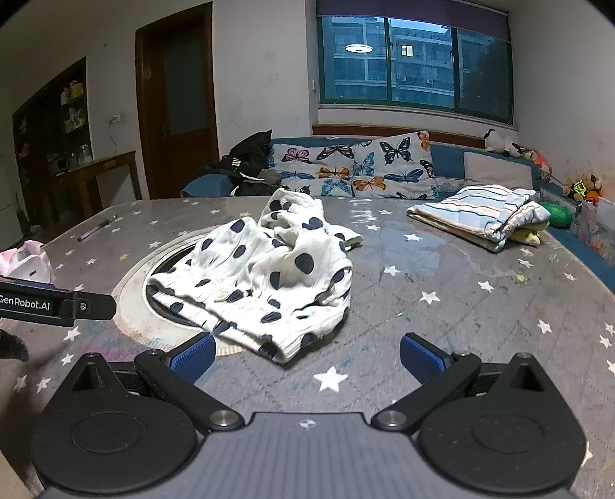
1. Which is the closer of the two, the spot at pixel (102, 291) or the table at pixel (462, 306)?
table at pixel (462, 306)
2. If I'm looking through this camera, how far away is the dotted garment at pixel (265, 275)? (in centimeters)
29.0
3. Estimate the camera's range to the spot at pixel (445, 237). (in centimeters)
43.4
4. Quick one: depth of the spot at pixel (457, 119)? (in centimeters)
218.7
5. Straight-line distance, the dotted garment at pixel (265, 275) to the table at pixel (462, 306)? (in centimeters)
21.4
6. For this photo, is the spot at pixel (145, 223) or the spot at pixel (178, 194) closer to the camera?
spot at pixel (145, 223)
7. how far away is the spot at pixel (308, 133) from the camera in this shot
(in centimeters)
207.3
